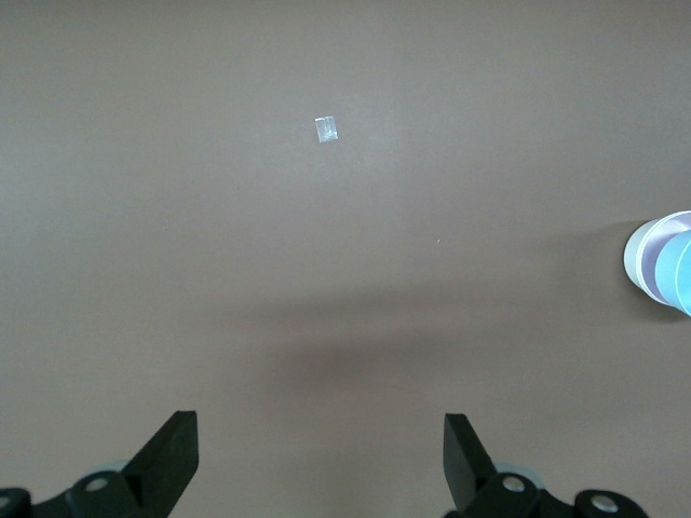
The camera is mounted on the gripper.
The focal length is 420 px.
> How far are the gripper fingertips from the small pale scrap at (x=327, y=132)? Reply in plain English.
Looks like 43.3cm.
